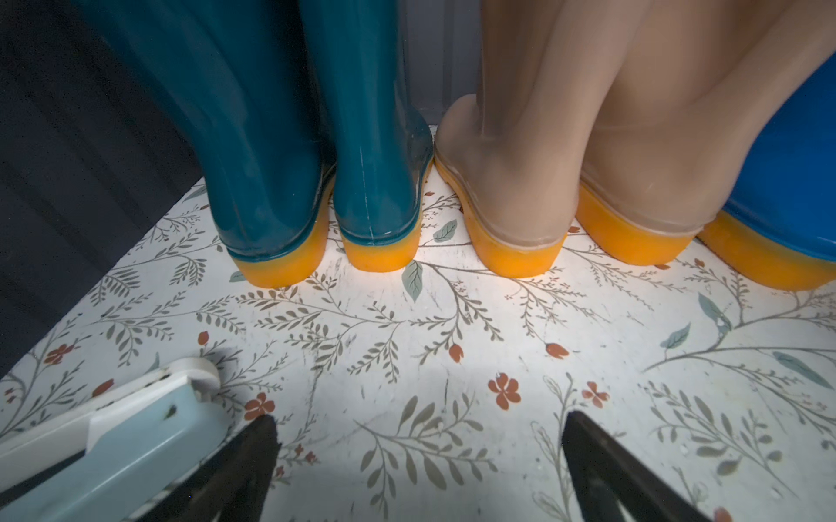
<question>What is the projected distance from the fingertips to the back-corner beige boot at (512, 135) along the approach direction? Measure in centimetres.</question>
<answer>10.6 cm in the pointing direction.</answer>
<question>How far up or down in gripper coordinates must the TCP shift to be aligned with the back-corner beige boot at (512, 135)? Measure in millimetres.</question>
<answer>Shift 73 mm up.</answer>
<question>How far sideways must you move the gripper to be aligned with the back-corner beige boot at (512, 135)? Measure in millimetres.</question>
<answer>Estimate: 51 mm right.</answer>
